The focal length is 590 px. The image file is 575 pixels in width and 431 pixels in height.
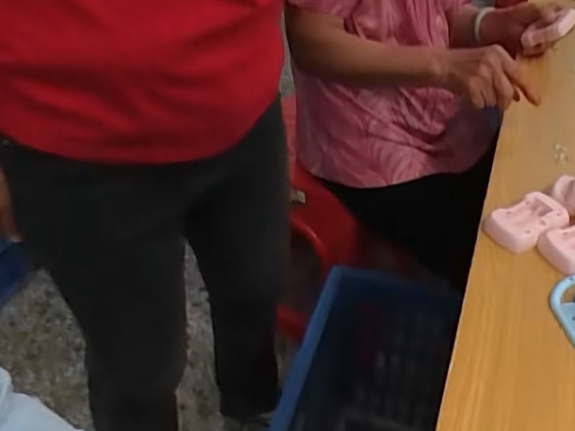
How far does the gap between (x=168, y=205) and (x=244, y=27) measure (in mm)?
203

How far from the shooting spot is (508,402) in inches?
16.34

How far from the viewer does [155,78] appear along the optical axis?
20.88 inches

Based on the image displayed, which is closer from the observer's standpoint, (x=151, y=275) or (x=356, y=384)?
(x=151, y=275)

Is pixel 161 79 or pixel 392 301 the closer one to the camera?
pixel 161 79

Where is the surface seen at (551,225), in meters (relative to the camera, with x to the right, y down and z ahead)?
(0.261, 0.010, 0.551)

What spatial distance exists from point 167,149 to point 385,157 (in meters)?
0.43

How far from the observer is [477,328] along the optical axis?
1.525 feet

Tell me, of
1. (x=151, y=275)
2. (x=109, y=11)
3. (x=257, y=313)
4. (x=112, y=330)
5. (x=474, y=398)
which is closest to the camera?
(x=474, y=398)

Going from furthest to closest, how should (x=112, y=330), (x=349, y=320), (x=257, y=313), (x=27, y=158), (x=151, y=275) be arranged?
(x=349, y=320)
(x=257, y=313)
(x=112, y=330)
(x=151, y=275)
(x=27, y=158)

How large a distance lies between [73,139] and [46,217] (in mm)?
125

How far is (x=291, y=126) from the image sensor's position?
1.23 metres

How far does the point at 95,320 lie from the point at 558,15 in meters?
0.76

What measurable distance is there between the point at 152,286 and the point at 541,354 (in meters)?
0.43

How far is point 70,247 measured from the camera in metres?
0.67

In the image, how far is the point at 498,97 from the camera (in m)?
0.72

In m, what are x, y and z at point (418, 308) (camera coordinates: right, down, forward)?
(0.221, 0.157, 0.965)

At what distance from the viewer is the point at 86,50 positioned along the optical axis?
0.51 m

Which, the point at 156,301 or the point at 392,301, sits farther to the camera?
the point at 392,301

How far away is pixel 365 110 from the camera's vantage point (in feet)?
2.96

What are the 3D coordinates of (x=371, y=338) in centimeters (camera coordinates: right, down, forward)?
(15.1, 22.2, 103.5)

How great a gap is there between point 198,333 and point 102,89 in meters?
0.92

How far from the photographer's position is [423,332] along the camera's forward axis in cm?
99.6
